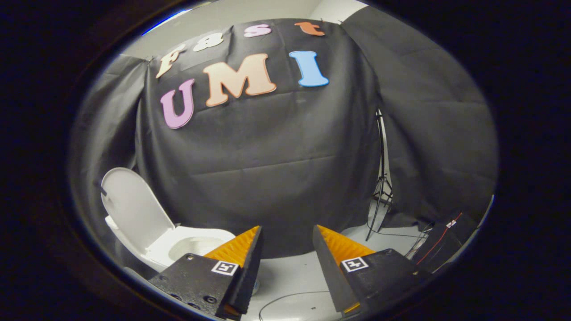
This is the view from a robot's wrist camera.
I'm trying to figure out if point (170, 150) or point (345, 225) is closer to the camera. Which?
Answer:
Point (170, 150).
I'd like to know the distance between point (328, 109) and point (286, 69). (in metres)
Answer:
0.357 metres.
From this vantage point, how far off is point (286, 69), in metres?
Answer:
0.636 metres.
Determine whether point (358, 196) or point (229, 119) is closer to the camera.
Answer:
Point (229, 119).
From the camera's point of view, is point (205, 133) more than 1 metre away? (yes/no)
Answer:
No.
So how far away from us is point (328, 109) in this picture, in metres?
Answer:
0.700 metres.
